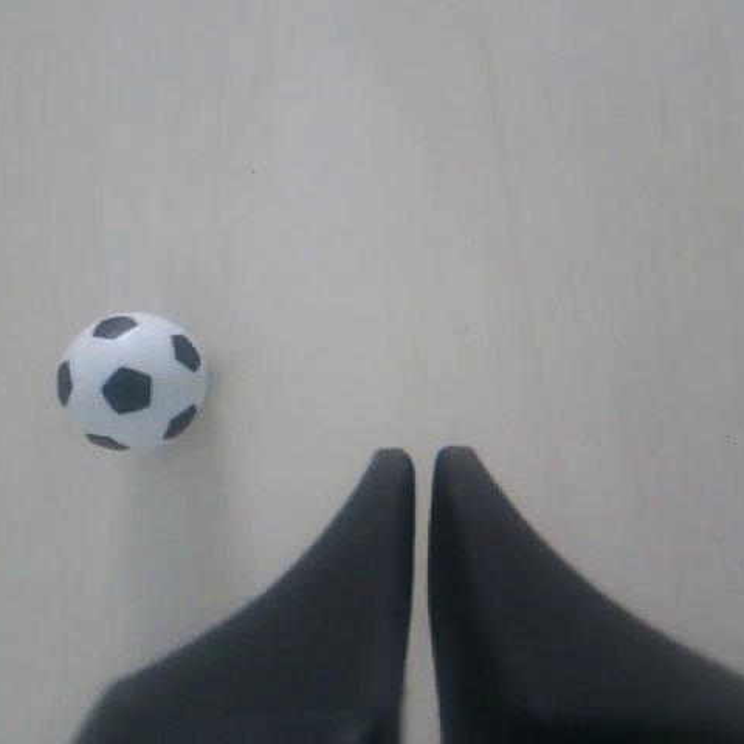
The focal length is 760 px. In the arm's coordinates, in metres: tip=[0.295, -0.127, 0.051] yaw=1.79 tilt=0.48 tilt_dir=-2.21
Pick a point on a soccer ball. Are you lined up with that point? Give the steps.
Soccer ball: pixel (130, 382)
Going straight down, the gripper lands at: (519, 473)
Error right in the image ≈ -0.087 m
Error up in the image ≈ 0.020 m
Image right, in the arm's axes = (cos(yaw), sin(yaw)) = (cos(1.79), sin(1.79)) = (-0.217, 0.976)
Image up, in the arm's axes = (-sin(yaw), cos(yaw)) = (-0.976, -0.217)
Move = error right * image right + error up * image up = -0.087 * (-0.217, 0.976) + 0.020 * (-0.976, -0.217) = (-0.001, -0.089) m
Goal = tip + move = (0.295, -0.127) + (-0.001, -0.089) = (0.294, -0.216) m
Distance to move = sqrt((-0.001)^2 + (-0.089)^2) = 0.089 m
Lined up (within 0.02 m)? 0.089 >= 0.02, so no
